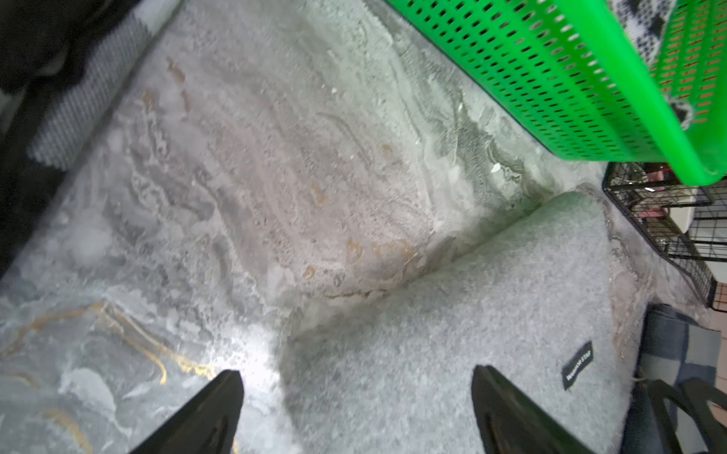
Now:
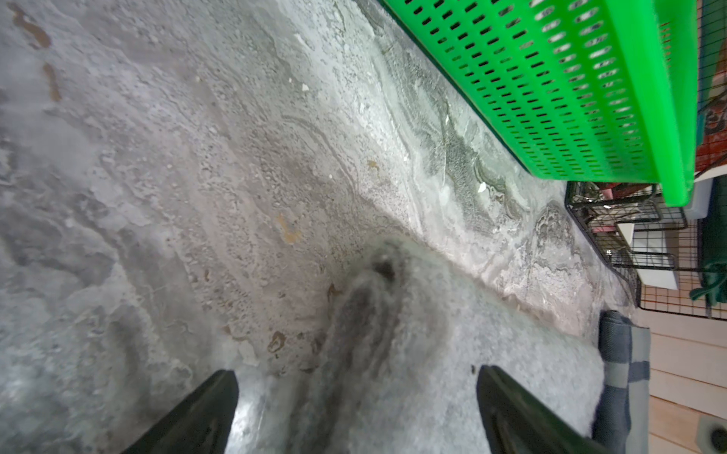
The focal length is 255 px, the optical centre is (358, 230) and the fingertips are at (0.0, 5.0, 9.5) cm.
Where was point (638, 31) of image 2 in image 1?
[598, 28]
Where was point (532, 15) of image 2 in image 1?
[518, 18]
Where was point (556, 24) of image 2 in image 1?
[540, 24]
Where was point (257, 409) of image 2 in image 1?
[295, 314]
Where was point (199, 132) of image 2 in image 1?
[262, 127]
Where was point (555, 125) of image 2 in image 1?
[563, 108]
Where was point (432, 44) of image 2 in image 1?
[442, 43]
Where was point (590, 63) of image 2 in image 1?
[578, 54]
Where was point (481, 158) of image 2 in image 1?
[496, 140]
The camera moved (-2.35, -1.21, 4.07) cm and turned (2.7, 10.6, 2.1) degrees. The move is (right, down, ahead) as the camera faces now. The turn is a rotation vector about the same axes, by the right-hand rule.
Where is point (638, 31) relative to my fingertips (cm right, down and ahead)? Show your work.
Same point in image 1: (598, 28)
Lens distortion: small
Without the rotation = (598, 28) rotated by (-2.7, -10.6, -2.1) degrees = (510, 65)
Parallax in x = 510 - 638 = -128 px
Pixels from centre = 510 - 358 = 152 px
Depth = (focal length × move right - pixels from centre × move ahead) / parallax = (255 × (-2.35) - 152 × 4.07) / (-128) = (-599.25 - 618.64) / (-128) = -1217.89 / (-128) = 9.5 cm
Right of the camera ≈ 10.5 cm
Down from the camera ≈ -7.0 cm
Offset = (right, down, depth) - fingertips = (10.5, -7.0, 9.5) - (0.0, 5.0, 9.5) = (10.5, -12.0, 0.0) cm
Between the fingers? no
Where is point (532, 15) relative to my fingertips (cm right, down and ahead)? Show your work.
Same point in image 1: (518, 18)
Lens distortion: small
Without the rotation = (518, 18) rotated by (-2.7, -10.6, -2.1) degrees = (448, 50)
Parallax in x = 448 - 532 = -84 px
Pixels from centre = 448 - 358 = 90 px
Depth = (focal length × move right - pixels from centre × move ahead) / parallax = (255 × (-2.35) - 90 × 4.07) / (-84) = (-599.25 - 366.3) / (-84) = -965.55 / (-84) = 11.5 cm
Right of the camera ≈ 7.9 cm
Down from the camera ≈ -9.1 cm
Offset = (right, down, depth) - fingertips = (7.9, -9.1, 11.5) - (0.0, 5.0, 9.5) = (7.9, -14.1, 2.0) cm
Between the fingers? no
